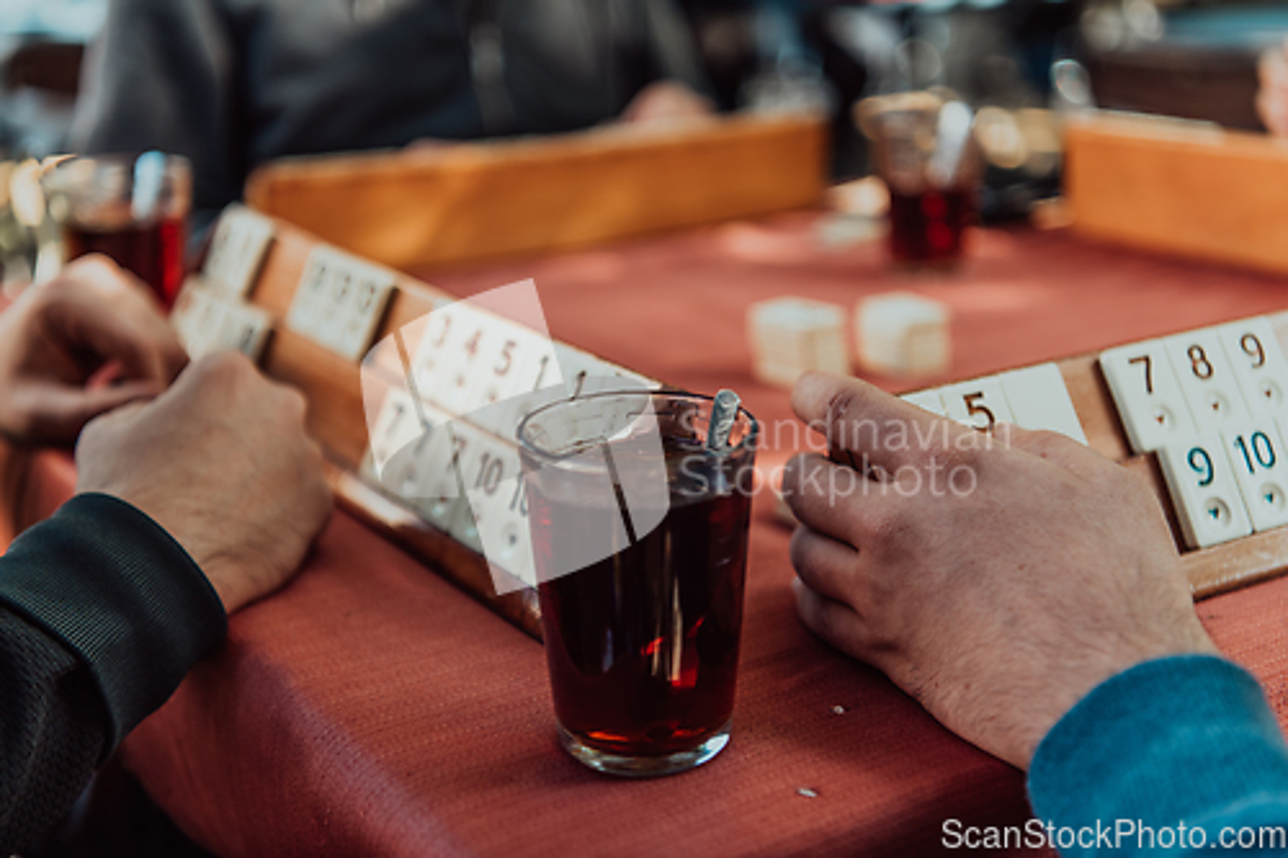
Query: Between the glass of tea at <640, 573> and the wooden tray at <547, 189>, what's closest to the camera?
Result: the glass of tea
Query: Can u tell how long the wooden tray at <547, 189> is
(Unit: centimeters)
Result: 35.9 cm
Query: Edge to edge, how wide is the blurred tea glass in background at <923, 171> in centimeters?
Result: 5.9 cm
